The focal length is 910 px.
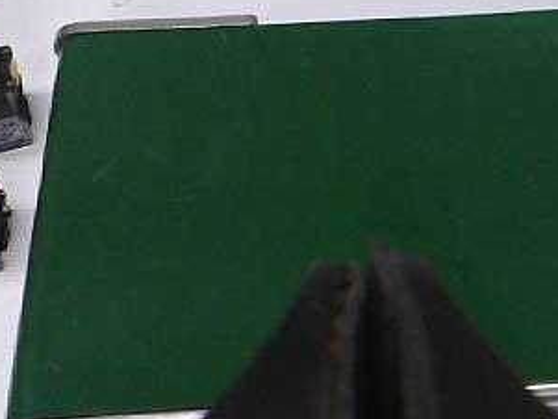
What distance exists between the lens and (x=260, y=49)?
0.35m

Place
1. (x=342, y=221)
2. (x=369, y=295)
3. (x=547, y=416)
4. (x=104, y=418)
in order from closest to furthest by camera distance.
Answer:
(x=547, y=416) < (x=369, y=295) < (x=104, y=418) < (x=342, y=221)

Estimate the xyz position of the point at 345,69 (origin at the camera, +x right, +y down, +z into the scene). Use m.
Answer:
(0.025, -0.053, 0.344)

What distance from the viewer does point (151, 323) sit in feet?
1.00

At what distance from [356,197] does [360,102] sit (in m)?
0.04

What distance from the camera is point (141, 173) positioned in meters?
0.33

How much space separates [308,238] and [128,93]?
9.1 cm

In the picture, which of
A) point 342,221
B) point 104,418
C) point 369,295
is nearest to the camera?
point 369,295

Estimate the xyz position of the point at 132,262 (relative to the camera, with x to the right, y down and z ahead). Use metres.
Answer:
(-0.049, 0.017, 0.315)

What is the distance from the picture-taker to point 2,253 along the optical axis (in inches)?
15.49

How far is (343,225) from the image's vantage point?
0.32m

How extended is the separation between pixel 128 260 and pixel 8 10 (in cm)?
19.9

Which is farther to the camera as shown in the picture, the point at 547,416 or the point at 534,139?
the point at 534,139

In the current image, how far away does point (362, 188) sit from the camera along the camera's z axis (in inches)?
12.62

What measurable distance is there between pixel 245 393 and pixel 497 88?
0.27 m

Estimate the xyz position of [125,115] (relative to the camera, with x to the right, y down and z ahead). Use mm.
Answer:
(-57, -35, 341)

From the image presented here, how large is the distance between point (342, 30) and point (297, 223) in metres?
0.09

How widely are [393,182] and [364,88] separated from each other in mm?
42

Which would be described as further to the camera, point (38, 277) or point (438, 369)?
point (38, 277)

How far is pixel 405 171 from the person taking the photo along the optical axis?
1.057 feet

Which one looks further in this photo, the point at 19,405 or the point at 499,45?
the point at 499,45

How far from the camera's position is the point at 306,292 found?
107 mm

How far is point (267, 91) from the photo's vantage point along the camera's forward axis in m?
0.34
